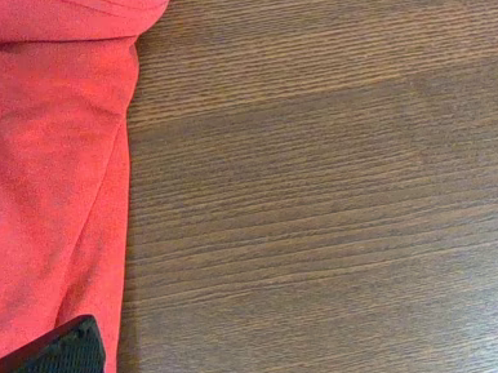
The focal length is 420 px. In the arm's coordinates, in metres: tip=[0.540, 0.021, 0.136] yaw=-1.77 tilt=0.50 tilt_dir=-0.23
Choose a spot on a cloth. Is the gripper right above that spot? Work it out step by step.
Cloth: at (18, 27)
Spot straight below the gripper: (302, 258)
Error right in the picture: about -0.146 m
Error up in the picture: about 0.120 m
Picture right, in the arm's axes = (cos(yaw), sin(yaw)) = (cos(-1.77), sin(-1.77)) = (-0.198, -0.980)
Picture up, in the arm's axes = (-sin(yaw), cos(yaw)) = (0.980, -0.198)
Move = error right * picture right + error up * picture up = -0.146 * (-0.198, -0.980) + 0.120 * (0.980, -0.198) = (0.147, 0.119) m
Target = tip + move = (0.540, 0.021) + (0.147, 0.119) = (0.687, 0.140) m
Distance to move = sqrt(0.147^2 + 0.119^2) = 0.189 m
Lined up (within 0.02 m)? 0.189 >= 0.02, so no
